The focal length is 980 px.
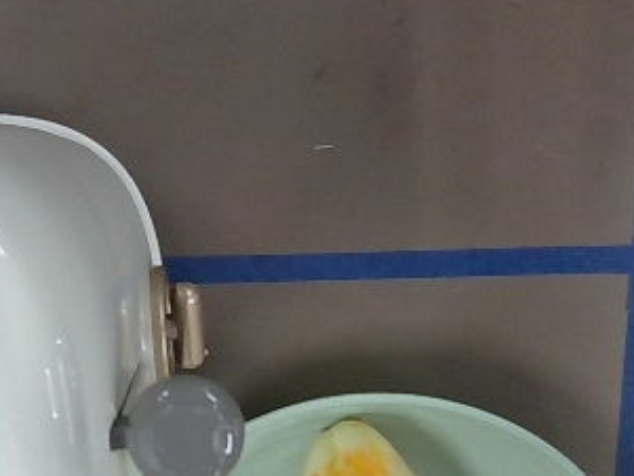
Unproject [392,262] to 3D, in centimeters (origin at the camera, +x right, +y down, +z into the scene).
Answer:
(2.6, 0.9, 34.8)

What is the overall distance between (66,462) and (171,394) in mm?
27

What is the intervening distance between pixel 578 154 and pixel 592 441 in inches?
4.13

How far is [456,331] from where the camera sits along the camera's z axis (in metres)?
0.35

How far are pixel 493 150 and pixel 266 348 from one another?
0.340 feet

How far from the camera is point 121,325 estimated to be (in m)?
0.22

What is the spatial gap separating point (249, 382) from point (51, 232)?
0.17 m

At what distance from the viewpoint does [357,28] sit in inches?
13.04

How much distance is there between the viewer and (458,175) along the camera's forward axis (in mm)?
344

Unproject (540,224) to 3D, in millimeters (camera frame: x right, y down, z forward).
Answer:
(76, -4, 350)

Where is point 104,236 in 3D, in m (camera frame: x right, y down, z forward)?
(-0.049, 0.000, 0.222)

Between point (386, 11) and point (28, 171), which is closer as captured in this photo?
point (28, 171)

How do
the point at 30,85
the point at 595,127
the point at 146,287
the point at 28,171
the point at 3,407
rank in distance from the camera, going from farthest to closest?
the point at 595,127
the point at 30,85
the point at 146,287
the point at 28,171
the point at 3,407

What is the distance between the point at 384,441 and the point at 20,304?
19.3 centimetres

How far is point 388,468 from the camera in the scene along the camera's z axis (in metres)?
0.33

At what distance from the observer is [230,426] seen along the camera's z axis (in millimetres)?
198

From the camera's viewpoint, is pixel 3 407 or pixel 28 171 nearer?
pixel 3 407

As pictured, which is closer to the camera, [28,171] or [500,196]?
[28,171]

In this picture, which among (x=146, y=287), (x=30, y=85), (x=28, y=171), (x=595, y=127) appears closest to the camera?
(x=28, y=171)

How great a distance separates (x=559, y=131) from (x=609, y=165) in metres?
0.02

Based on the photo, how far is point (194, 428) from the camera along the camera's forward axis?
19.6cm

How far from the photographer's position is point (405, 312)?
352 millimetres

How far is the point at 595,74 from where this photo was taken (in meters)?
0.34
